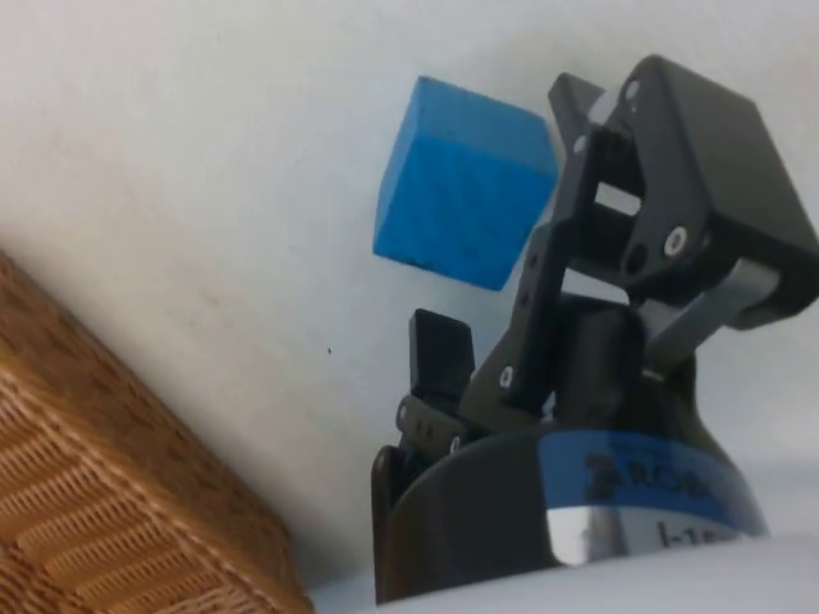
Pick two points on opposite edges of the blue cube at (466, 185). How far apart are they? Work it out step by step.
Real size: about 6.5 cm
Opposite edges: (437, 272), (496, 101)
Apparent size = sqrt((496 - 437)^2 + (272 - 101)^2) = 181 px
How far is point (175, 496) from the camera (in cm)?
33.3
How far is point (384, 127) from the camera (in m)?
0.293
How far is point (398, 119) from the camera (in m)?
0.291
